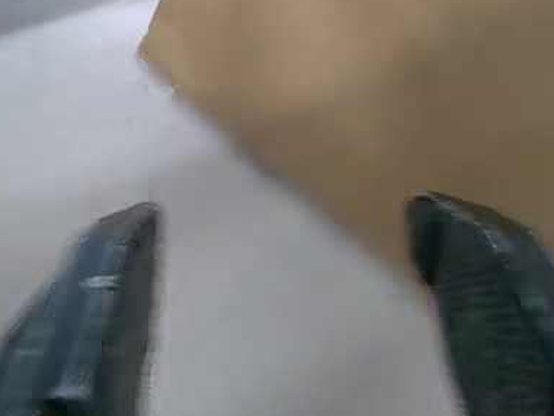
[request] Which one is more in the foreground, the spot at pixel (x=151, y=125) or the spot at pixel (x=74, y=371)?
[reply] the spot at pixel (x=74, y=371)
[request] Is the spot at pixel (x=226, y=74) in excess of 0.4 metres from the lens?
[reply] no
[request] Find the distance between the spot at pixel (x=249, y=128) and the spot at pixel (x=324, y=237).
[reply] 0.060 metres
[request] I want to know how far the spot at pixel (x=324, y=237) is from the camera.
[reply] 0.214 metres
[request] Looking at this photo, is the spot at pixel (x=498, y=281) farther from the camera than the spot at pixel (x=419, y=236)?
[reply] no
